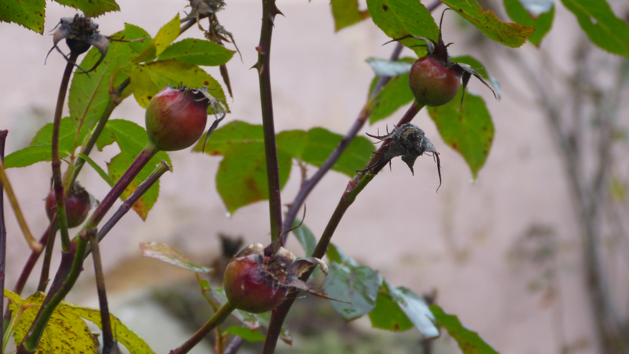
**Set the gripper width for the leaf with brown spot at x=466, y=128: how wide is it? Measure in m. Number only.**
0.026

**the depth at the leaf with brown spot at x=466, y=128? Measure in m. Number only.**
0.234

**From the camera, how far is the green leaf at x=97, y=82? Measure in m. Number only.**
0.160

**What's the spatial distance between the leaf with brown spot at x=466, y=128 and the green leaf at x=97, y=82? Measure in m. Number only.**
0.132

